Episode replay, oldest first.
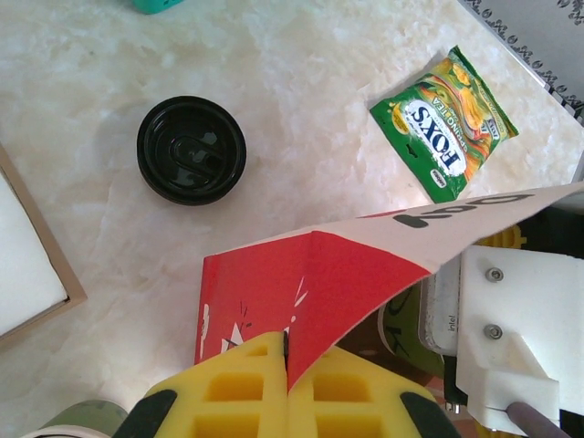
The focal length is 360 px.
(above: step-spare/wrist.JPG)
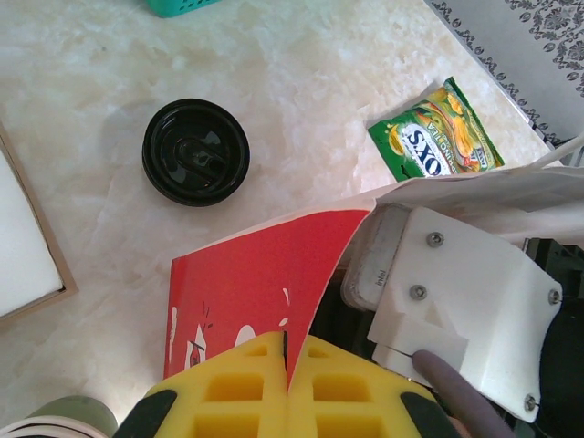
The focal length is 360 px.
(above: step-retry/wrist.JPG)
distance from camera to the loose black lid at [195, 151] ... 0.32 m
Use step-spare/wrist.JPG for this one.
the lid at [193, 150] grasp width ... 0.09 m
